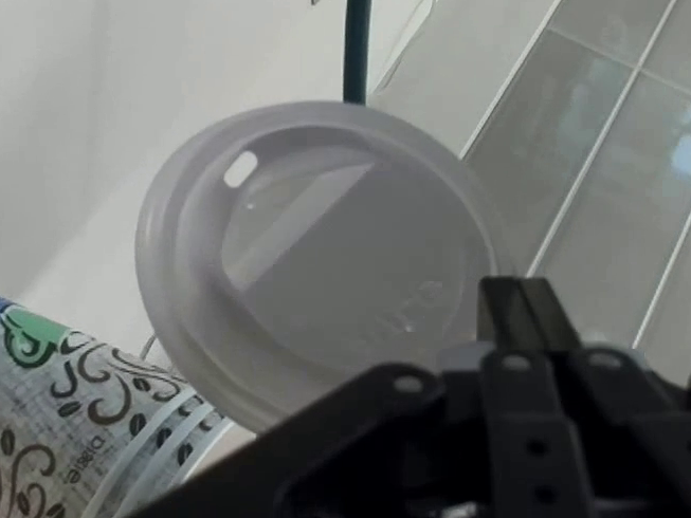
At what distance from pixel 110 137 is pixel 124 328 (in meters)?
0.152

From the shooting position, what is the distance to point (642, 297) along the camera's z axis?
627 millimetres

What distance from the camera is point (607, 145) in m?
0.682

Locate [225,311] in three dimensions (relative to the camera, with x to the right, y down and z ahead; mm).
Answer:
(-29, 13, 191)

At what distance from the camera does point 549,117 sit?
694 mm

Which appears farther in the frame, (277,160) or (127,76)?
(127,76)

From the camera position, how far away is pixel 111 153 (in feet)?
1.239

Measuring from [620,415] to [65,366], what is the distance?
0.742ft

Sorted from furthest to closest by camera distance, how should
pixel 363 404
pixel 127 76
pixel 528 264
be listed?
pixel 528 264, pixel 127 76, pixel 363 404

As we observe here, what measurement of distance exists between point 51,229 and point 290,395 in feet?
0.738

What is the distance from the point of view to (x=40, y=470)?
26.8 cm

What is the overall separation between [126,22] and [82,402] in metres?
0.164

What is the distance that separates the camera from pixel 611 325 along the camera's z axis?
0.620 meters

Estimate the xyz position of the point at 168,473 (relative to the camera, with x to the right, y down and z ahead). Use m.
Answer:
(-0.058, 0.071, 0.263)

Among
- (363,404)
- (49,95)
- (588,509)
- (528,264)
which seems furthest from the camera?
(528,264)

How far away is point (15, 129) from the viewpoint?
0.309 m

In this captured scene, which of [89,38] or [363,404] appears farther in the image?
[89,38]

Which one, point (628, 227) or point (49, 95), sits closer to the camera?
point (49, 95)

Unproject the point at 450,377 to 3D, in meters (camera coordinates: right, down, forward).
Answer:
(0.018, 0.020, 0.131)

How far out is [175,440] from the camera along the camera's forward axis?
0.268 metres

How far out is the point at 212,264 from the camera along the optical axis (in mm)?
192

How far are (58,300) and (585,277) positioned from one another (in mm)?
415
